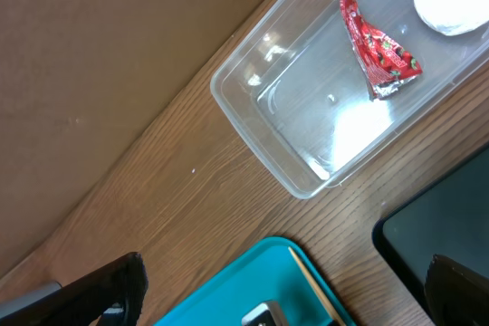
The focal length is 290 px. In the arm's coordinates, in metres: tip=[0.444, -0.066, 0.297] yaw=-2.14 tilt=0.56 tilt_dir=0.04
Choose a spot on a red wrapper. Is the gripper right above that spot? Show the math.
Red wrapper: pixel (390, 66)
Going straight down, the gripper lands at: (366, 192)
Error right in the picture ≈ 0.032 m
Error up in the picture ≈ 0.158 m
Picture right, in the arm's axes = (cos(yaw), sin(yaw)) = (cos(-2.14), sin(-2.14)) = (-0.539, -0.842)
Picture up, in the arm's axes = (-sin(yaw), cos(yaw)) = (0.842, -0.539)
Move = error right × picture right + error up × picture up = 0.032 × (-0.539, -0.842) + 0.158 × (0.842, -0.539) = (0.116, -0.112) m
New position = tip + move = (0.444, -0.066) + (0.116, -0.112) = (0.560, -0.178) m
Length of the move = √(0.116² + (-0.112)²) = 0.161 m
Lined up (within 0.02 m)? 0.161 ≥ 0.02, so no
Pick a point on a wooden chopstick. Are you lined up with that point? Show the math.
Wooden chopstick: pixel (321, 297)
Going straight down, the gripper lands at: (366, 192)
Error right in the picture ≈ -0.057 m
Error up in the picture ≈ -0.142 m
Picture right, in the arm's axes = (cos(yaw), sin(yaw)) = (cos(-2.14), sin(-2.14)) = (-0.539, -0.842)
Picture up, in the arm's axes = (-sin(yaw), cos(yaw)) = (0.842, -0.539)
Move = error right × picture right + error up × picture up = -0.057 × (-0.539, -0.842) + (-0.142) × (0.842, -0.539) = (-0.089, 0.125) m
New position = tip + move = (0.444, -0.066) + (-0.089, 0.125) = (0.355, 0.059) m
Length of the move = √((-0.089)² + 0.125²) = 0.153 m
Lined up (within 0.02 m)? 0.153 ≥ 0.02, so no
